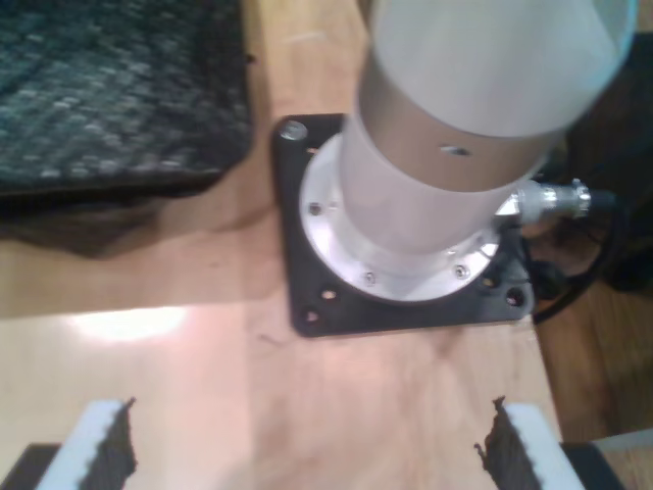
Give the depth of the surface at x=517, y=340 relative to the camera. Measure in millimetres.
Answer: Maybe 366 millimetres.
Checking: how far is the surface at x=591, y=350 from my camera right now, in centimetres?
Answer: Estimated at 118.6 centimetres.
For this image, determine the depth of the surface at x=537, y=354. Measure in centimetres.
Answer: Roughly 36.4 centimetres.
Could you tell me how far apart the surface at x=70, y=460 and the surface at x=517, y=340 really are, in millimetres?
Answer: approx 304 millimetres
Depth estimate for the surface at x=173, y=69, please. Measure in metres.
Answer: 0.297 metres.
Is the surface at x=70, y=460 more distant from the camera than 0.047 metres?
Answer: yep
